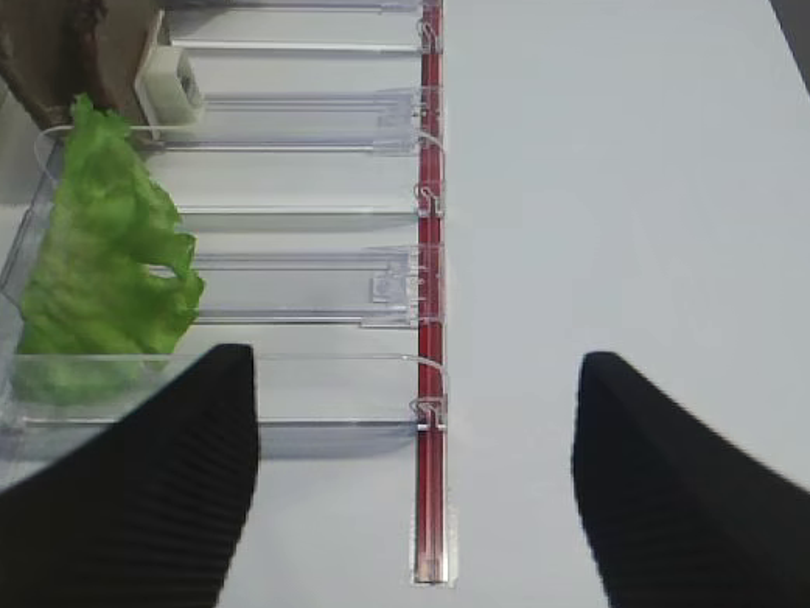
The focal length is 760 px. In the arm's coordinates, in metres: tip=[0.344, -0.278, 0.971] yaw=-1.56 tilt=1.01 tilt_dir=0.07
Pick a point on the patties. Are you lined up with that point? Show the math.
Patties: pixel (80, 28)
Where the gripper would land if lowered straight down: (465, 596)
Offset right in the picture ~ -0.148 m
Offset up in the picture ~ 0.199 m
Picture right, in the arm's axes = (cos(yaw), sin(yaw)) = (cos(-1.56), sin(-1.56)) = (0.011, -1.000)
Picture up, in the arm's axes = (-sin(yaw), cos(yaw)) = (1.000, 0.011)
Move = offset right * picture right + offset up * picture up = -0.148 * (0.011, -1.000) + 0.199 * (1.000, 0.011) = (0.197, 0.150) m
Goal = tip + move = (0.344, -0.278) + (0.197, 0.150) = (0.541, -0.128) m
Length of the move = sqrt(0.197**2 + 0.150**2) = 0.248 m
Lined up (within 0.02 m)? 0.248 >= 0.02, so no
